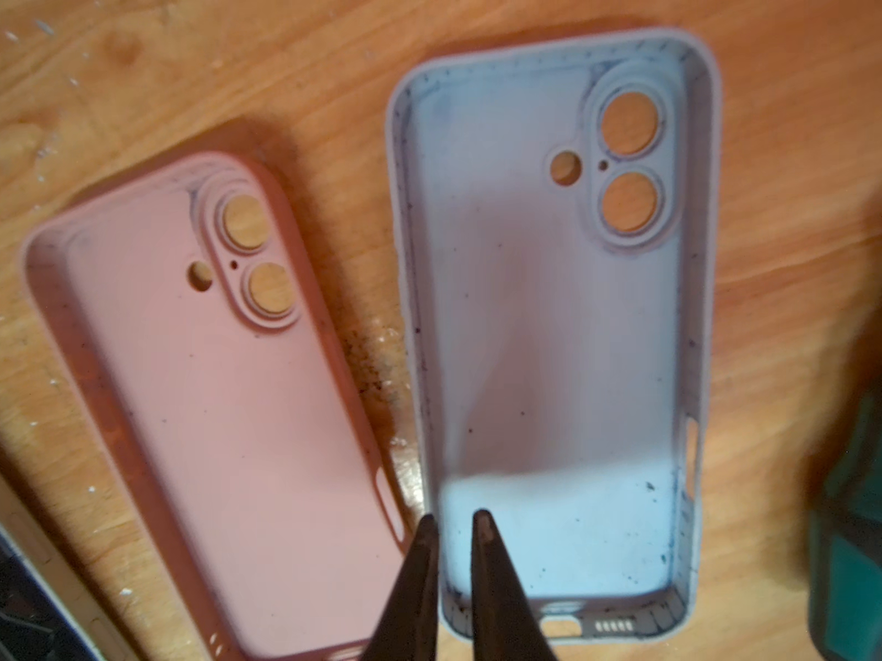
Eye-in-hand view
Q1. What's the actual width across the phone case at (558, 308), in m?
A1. 0.076 meters

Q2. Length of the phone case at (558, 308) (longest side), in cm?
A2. 14.9 centimeters

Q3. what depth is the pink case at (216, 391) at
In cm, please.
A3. 10.8 centimeters

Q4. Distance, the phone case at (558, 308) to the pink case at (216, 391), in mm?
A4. 100 millimeters

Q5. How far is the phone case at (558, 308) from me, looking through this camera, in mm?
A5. 98 millimeters

